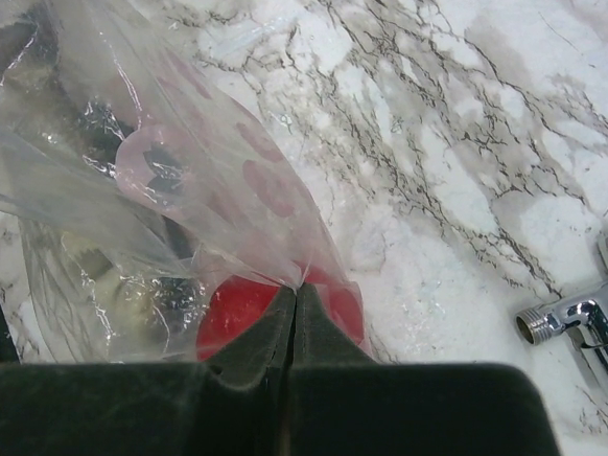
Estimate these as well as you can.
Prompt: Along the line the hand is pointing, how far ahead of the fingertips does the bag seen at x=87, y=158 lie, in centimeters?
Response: 12.0cm

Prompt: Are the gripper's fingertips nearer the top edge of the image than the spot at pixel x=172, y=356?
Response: yes

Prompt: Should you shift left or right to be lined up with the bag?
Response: left

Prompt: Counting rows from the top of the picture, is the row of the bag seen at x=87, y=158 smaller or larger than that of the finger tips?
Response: smaller

